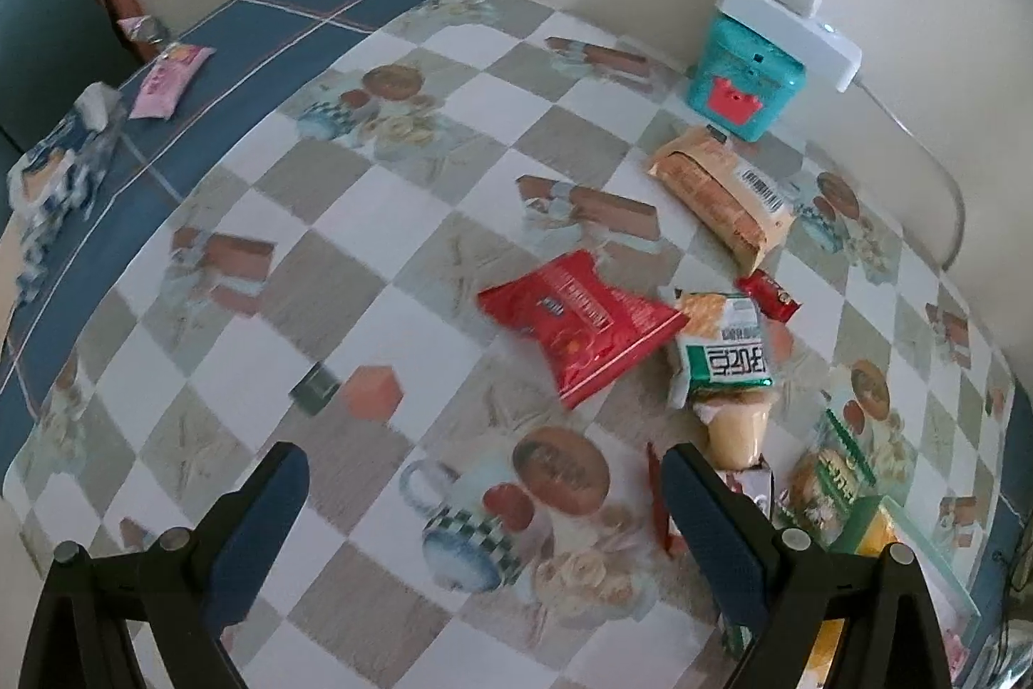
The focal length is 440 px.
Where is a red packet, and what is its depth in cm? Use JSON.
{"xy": [580, 327], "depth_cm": 18.8}
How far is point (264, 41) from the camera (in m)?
0.330
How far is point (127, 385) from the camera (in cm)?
21.3
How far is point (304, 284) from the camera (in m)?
0.239
